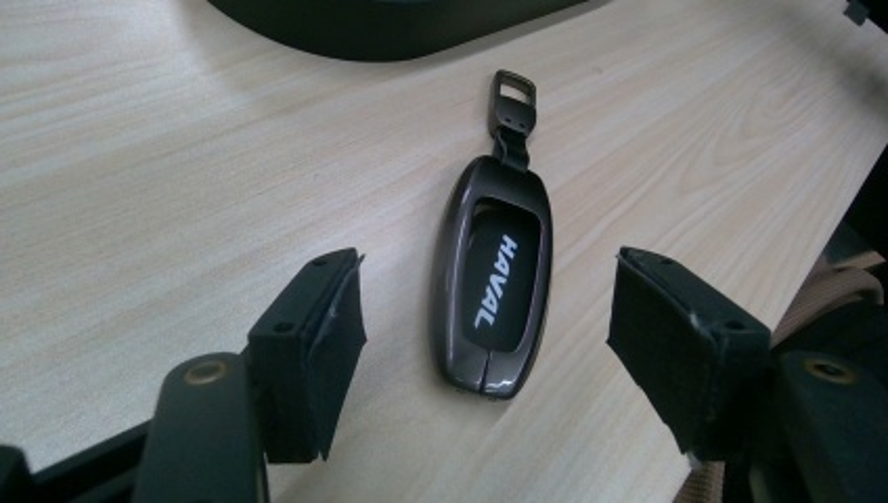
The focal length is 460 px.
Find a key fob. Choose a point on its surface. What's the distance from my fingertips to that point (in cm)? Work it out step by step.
Where the fingertips would meet: pixel (482, 281), depth ≈ 11.4 cm
Key fob: pixel (495, 237), depth ≈ 15.5 cm
Forward = object depth - fingertip depth = 15.5 - 11.4 = 4.1 cm
Right of the fingertips ≈ 0.8 cm
Down from the fingertips ≈ -1.2 cm
Total distance = √(forward² + right² + down²) = √(4.1² + 0.8² + (-1.2)²) = 4.3 cm
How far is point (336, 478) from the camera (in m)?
0.121
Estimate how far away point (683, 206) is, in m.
0.219
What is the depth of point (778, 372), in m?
0.065
